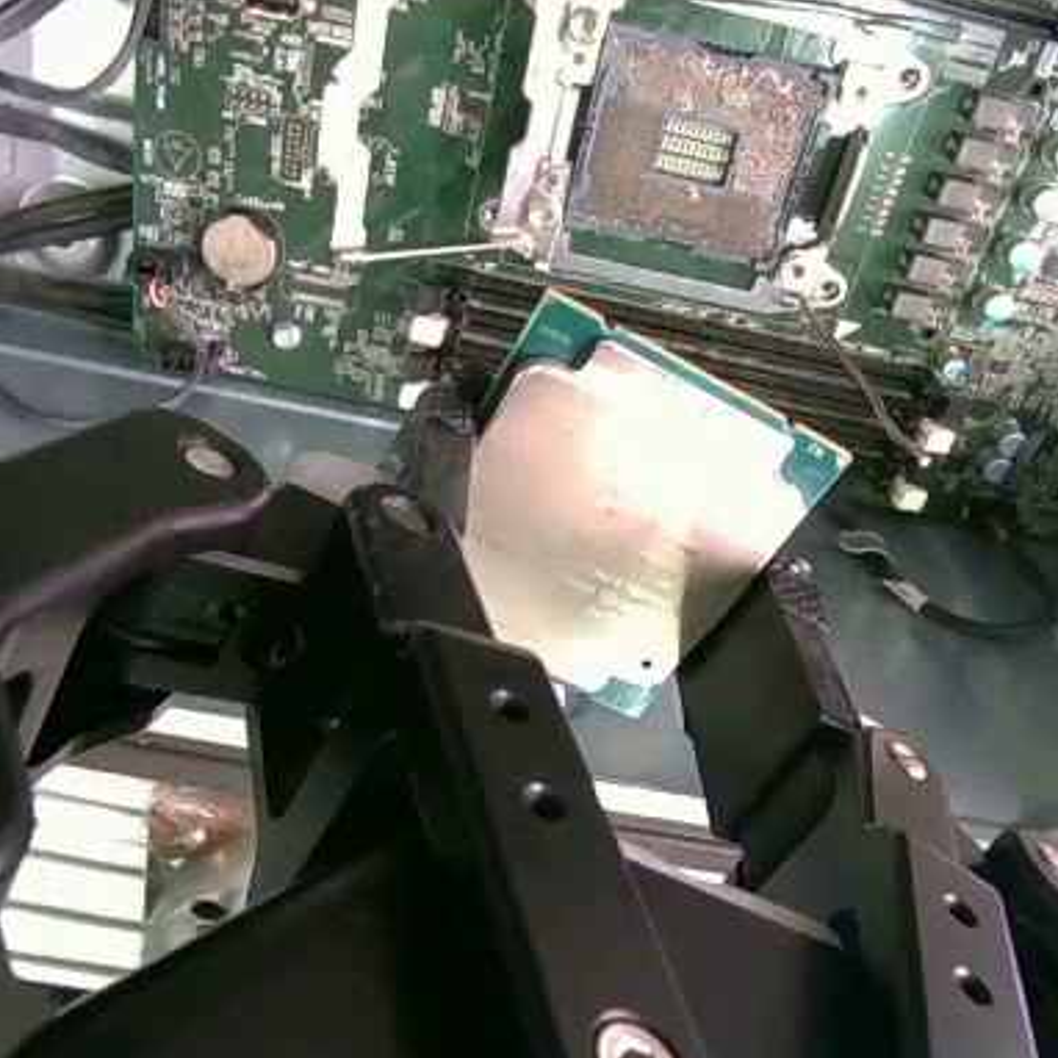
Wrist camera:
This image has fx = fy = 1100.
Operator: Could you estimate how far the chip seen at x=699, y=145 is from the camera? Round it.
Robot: Approx. 28 cm
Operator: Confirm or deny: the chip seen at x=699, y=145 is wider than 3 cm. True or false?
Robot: True
